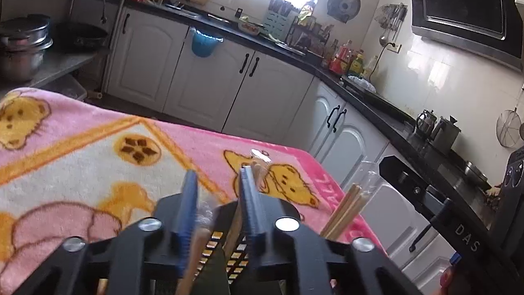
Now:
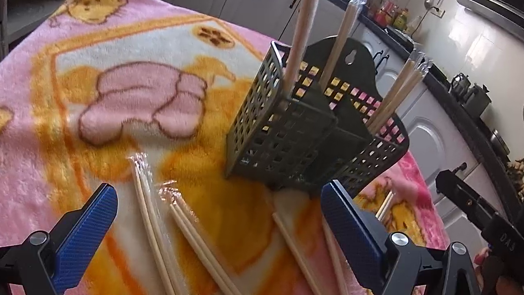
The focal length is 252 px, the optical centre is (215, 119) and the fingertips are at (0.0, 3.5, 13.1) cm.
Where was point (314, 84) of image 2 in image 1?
[217, 251]
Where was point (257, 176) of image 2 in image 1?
out of view
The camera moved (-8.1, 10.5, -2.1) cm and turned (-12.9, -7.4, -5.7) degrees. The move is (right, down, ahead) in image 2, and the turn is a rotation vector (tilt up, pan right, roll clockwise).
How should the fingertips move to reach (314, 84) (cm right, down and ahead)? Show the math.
In image 1: (217, 251)
Lens distortion: too large to triangulate
Depth ≈ 24.2 cm
Right of the camera ≈ 10.2 cm
Down from the camera ≈ -3.5 cm
From the fingertips = (right, down, depth) - fingertips = (10.2, -3.5, 24.2) - (0.0, 3.5, 13.1) = (10.2, -7.0, 11.1) cm
Between the fingers? no
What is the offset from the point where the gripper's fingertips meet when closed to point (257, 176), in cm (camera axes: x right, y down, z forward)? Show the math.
In image 1: out of view, so can't triangulate
Depth ≈ 25.0 cm
Right of the camera ≈ 4.4 cm
Down from the camera ≈ 5.8 cm
From the fingertips = (right, down, depth) - fingertips = (4.4, 5.8, 25.0) - (0.0, 3.5, 13.1) = (4.4, 2.3, 11.9) cm
Between the fingers? no
